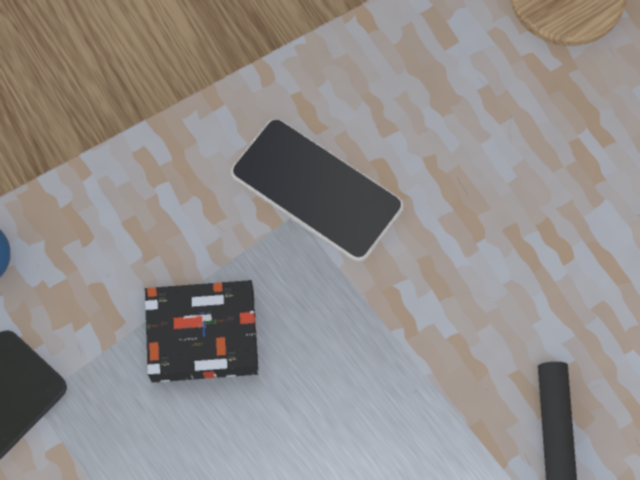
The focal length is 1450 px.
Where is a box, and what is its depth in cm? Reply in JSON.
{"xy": [201, 331], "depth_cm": 118.7}
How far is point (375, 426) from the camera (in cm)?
118.6
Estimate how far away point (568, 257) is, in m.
1.235
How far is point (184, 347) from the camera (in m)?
1.182
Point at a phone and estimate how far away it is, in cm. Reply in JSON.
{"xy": [317, 189], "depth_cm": 125.1}
